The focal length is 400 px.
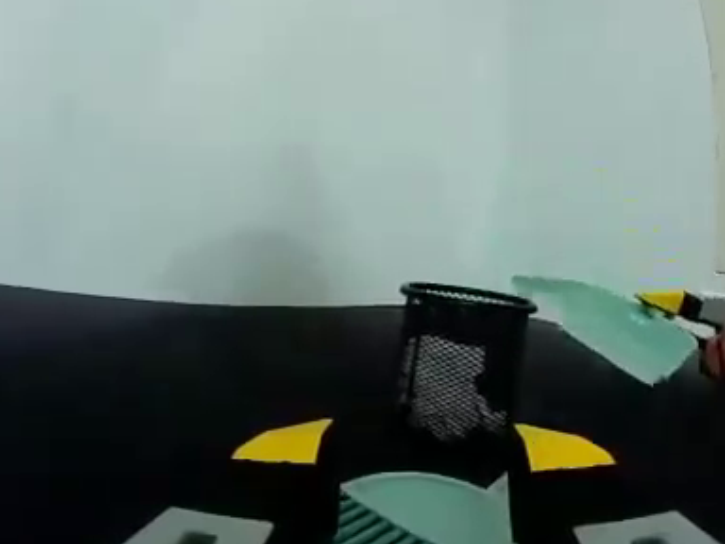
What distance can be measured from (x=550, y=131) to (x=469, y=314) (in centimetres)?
72.8

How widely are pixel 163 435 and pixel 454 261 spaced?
0.729m

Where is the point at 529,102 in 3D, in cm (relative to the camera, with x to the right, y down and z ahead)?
(38.2, -39.4, 81.3)

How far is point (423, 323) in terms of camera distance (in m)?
0.245

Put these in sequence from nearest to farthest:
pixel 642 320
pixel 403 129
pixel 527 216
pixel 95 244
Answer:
pixel 642 320
pixel 95 244
pixel 403 129
pixel 527 216

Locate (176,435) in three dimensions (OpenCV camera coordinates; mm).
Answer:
(-109, 93, 197)

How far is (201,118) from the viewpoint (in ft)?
1.642

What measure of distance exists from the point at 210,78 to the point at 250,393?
442 millimetres

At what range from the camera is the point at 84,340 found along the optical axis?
29.4cm

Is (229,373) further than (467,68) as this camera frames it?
No

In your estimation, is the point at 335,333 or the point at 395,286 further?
the point at 395,286

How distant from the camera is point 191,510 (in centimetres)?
6.3

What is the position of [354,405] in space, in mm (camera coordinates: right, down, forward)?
(-8, 98, 285)

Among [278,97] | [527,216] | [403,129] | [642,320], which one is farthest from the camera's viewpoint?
[527,216]

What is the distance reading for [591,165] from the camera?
0.697 meters

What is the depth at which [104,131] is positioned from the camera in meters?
0.424

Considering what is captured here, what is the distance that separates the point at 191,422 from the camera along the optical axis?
0.712 feet

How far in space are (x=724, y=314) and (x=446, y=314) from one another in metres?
0.280

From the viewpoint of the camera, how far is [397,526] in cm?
14.6

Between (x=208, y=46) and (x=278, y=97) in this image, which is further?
(x=278, y=97)

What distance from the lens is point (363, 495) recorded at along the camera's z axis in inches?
6.56

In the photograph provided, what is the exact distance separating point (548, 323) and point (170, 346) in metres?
0.678

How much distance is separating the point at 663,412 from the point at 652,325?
8.5 cm
